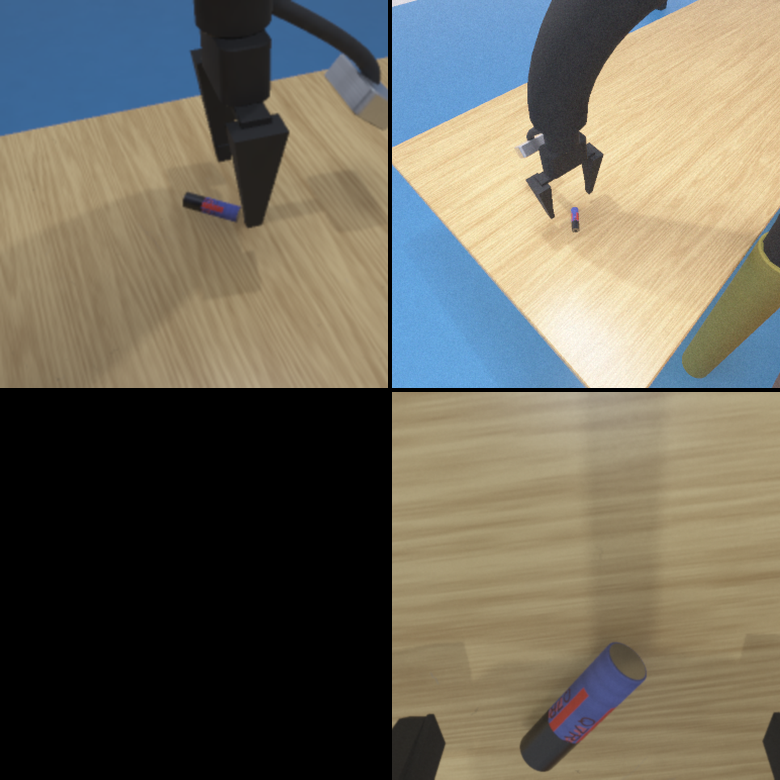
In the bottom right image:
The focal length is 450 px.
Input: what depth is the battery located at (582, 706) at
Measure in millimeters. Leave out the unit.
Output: 129
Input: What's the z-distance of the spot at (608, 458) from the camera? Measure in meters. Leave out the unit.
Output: 0.100
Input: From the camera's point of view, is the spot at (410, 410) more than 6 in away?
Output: no
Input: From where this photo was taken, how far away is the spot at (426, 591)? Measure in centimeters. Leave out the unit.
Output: 12.1
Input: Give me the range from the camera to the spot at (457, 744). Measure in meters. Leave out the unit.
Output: 0.159
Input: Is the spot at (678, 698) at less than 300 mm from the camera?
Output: yes
